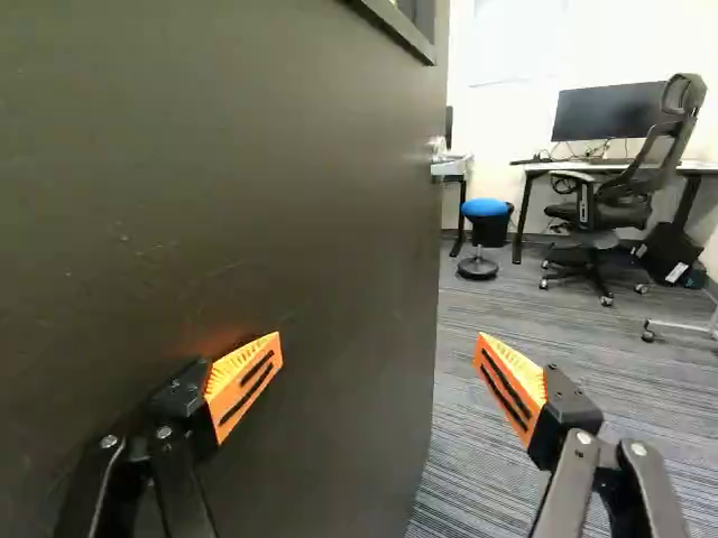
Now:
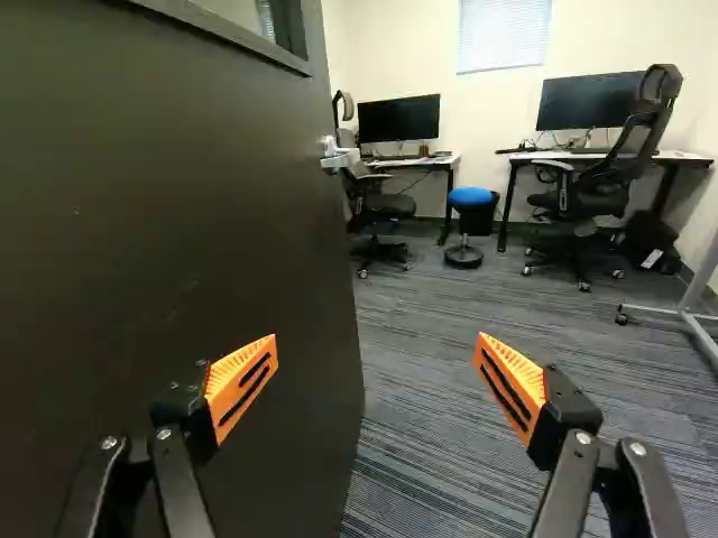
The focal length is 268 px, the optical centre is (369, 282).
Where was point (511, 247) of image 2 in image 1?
[526, 259]
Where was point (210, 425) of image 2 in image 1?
on the gripper
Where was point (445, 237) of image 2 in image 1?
[459, 248]
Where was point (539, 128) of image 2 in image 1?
[554, 139]
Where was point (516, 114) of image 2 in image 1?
[530, 126]
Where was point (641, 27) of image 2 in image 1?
[658, 38]
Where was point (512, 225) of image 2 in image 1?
[527, 237]
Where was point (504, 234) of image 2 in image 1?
[519, 246]
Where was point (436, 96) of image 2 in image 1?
[449, 109]
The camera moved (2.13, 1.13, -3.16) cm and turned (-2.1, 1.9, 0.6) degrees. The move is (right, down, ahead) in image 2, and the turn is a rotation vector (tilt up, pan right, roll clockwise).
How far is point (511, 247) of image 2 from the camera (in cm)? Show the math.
In image 1: (526, 259)
Lens distortion: small
Without the rotation = (526, 259) rotated by (2.1, -1.9, -0.6) degrees = (515, 248)
Shift in x = 515 - 511 = 4 px, too small to triangulate
Estimated depth ~ 245.8 cm
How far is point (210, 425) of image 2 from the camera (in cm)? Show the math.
In image 1: it moves with the camera, so can't triangulate
Estimated depth ~ 11.9 cm
